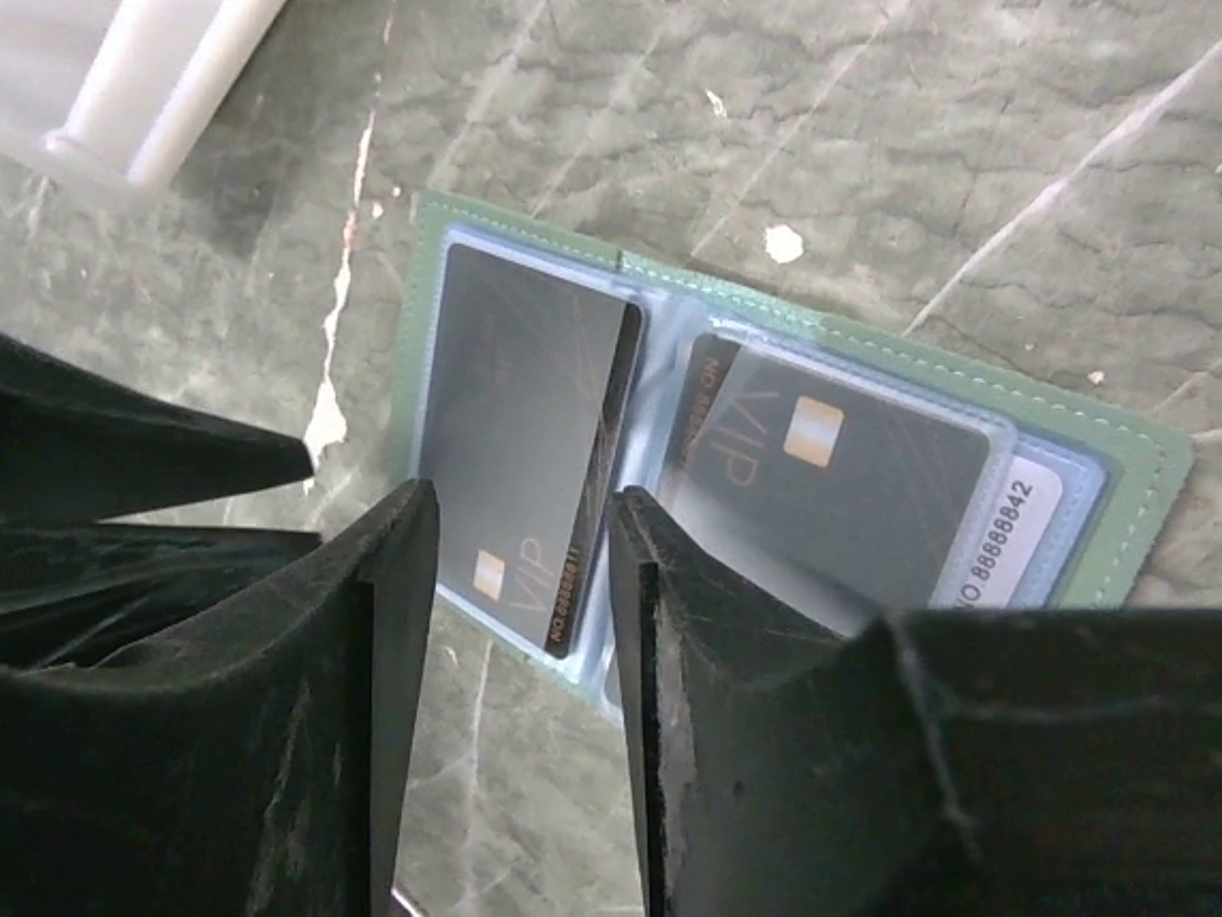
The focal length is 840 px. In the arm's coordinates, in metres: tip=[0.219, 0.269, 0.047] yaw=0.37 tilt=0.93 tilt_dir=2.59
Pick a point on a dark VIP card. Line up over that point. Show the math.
Dark VIP card: pixel (535, 351)
Going straight down, the gripper lands at: (636, 458)
Offset right in the picture ≈ -0.026 m
Offset up in the picture ≈ 0.020 m
Picture right, in the arm's axes = (cos(yaw), sin(yaw)) = (cos(0.37), sin(0.37)) = (0.932, 0.362)
Picture up, in the arm's axes = (-sin(yaw), cos(yaw)) = (-0.362, 0.932)
Move = offset right · picture right + offset up · picture up = -0.026 · (0.932, 0.362) + 0.020 · (-0.362, 0.932) = (-0.031, 0.009) m
Goal = tip + move = (0.219, 0.269) + (-0.031, 0.009) = (0.188, 0.278) m
Distance to move = √((-0.031)² + 0.009²) = 0.032 m
Lined up to begin with (within 0.02 m)? 0.032 ≥ 0.02, so no
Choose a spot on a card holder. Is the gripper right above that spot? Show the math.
Card holder: pixel (872, 469)
Going straight down, the gripper lands at: (636, 458)
Offset right in the picture ≈ 0.046 m
Offset up in the picture ≈ 0.005 m
Picture right, in the arm's axes = (cos(yaw), sin(yaw)) = (cos(0.37), sin(0.37)) = (0.932, 0.362)
Picture up, in the arm's axes = (-sin(yaw), cos(yaw)) = (-0.362, 0.932)
Move = offset right · picture right + offset up · picture up = 0.046 · (0.932, 0.362) + 0.005 · (-0.362, 0.932) = (0.041, 0.021) m
Goal = tip + move = (0.219, 0.269) + (0.041, 0.021) = (0.260, 0.290) m
Distance to move = √(0.041² + 0.021²) = 0.046 m
Lined up (within 0.02 m)? 0.046 ≥ 0.02, so no
